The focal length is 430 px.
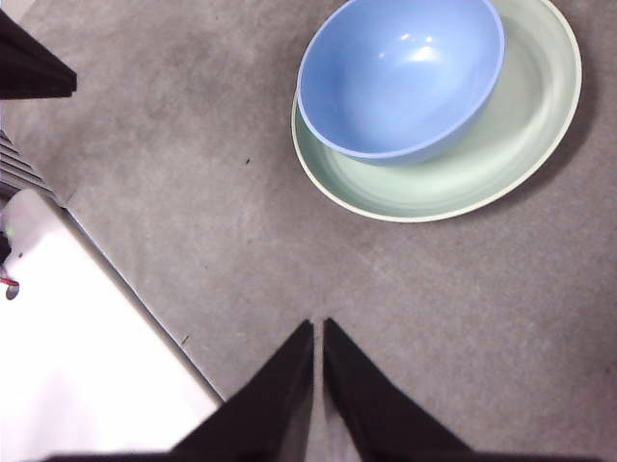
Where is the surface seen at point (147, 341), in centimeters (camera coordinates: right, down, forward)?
(-14.0, 9.2, 36.1)

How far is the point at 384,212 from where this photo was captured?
0.987 feet

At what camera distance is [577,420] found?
237mm

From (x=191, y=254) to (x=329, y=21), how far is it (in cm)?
21.7

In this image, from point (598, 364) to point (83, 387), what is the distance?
0.381m

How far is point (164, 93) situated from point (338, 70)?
0.676 feet

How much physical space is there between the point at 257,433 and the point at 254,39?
0.416m

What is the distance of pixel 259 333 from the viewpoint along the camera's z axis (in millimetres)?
326

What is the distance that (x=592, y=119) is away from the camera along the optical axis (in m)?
0.281

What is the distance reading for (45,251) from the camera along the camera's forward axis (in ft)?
1.450

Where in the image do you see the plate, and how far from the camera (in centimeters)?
(521,143), 29.0 centimeters

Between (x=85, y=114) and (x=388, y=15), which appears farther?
(x=85, y=114)

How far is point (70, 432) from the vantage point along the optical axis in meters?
0.361

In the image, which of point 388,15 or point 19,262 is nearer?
point 388,15

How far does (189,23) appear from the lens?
0.466 m

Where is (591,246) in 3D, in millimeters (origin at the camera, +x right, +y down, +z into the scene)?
(163, 10, 259)

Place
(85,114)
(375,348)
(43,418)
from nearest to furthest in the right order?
(375,348)
(43,418)
(85,114)

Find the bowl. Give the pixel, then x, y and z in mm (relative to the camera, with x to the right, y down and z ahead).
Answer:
(399, 73), at (65, -122, 341)

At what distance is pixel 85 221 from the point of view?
43.6 centimetres
